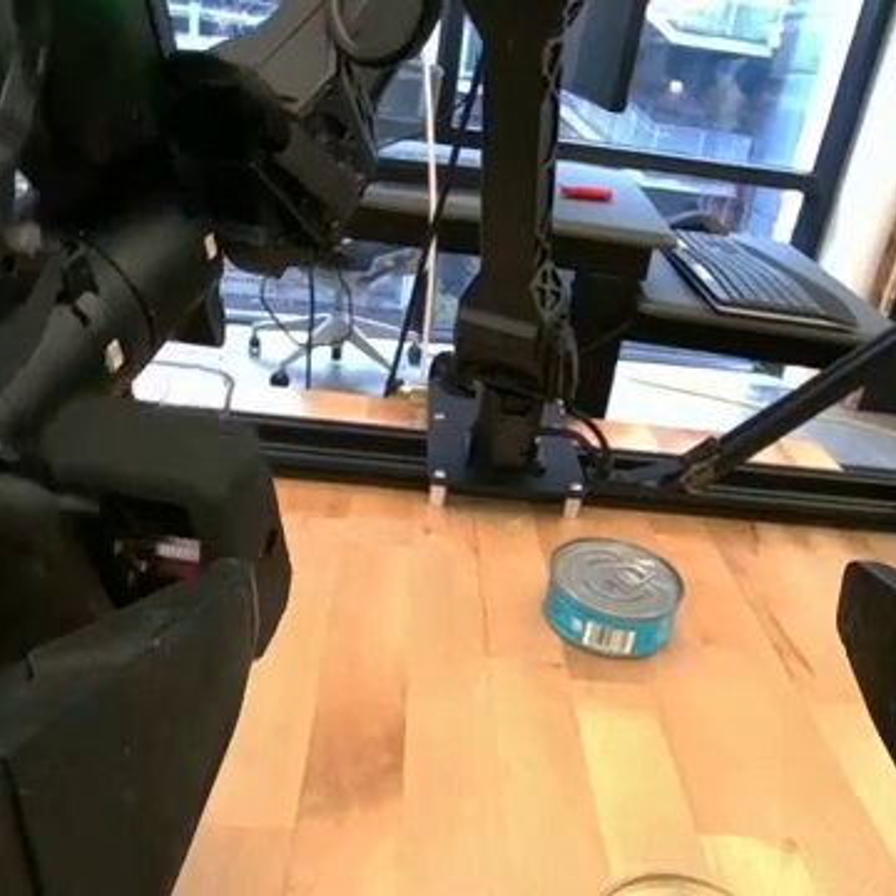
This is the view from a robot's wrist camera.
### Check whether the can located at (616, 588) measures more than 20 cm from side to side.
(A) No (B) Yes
(A)

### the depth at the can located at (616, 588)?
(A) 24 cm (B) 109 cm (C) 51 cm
(C)

